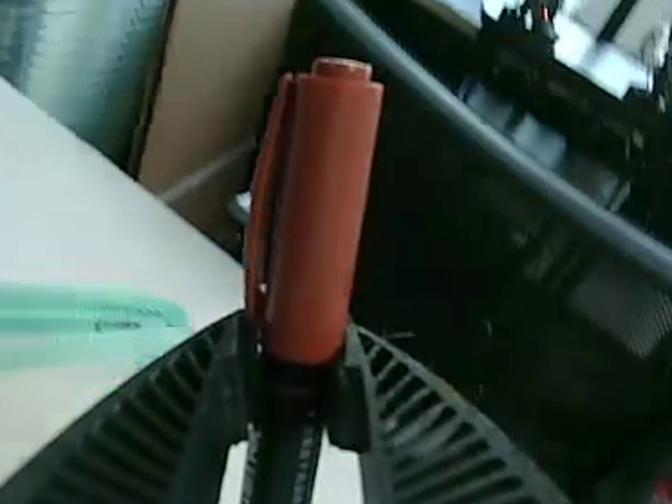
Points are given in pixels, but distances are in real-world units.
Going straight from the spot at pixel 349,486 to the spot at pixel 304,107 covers 42.9 cm.
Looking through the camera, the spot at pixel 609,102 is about 123.1 cm away.
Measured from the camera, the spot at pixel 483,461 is 10.0 cm away.
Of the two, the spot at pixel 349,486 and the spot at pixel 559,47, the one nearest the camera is the spot at pixel 349,486.
